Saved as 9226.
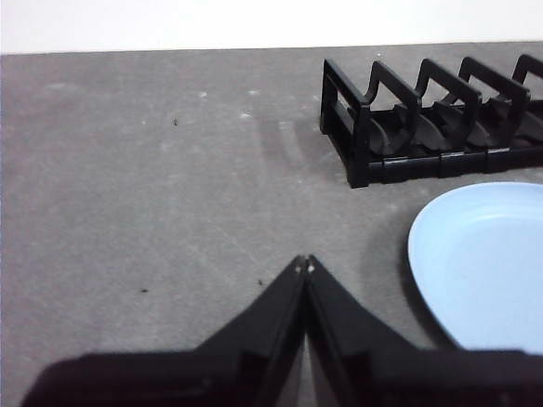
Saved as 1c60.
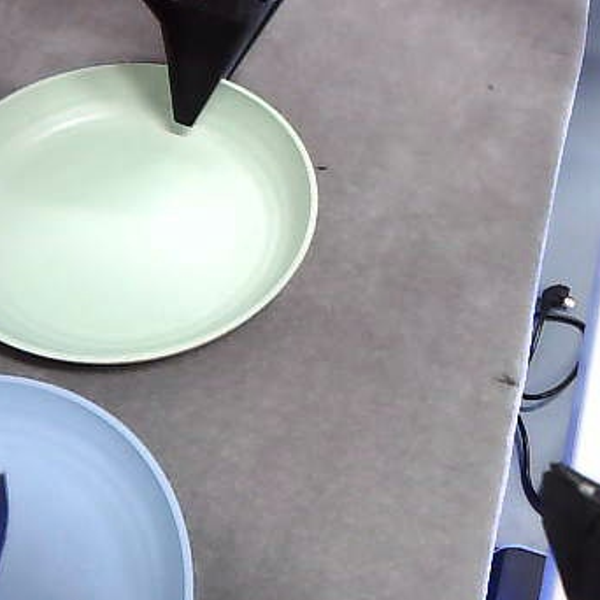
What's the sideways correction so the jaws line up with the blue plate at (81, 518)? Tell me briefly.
Approximately 82 mm left.
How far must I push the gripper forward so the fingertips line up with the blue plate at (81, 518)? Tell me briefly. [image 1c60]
The blue plate at (81, 518): 173 mm.
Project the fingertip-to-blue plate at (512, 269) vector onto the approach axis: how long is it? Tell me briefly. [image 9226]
134 mm.
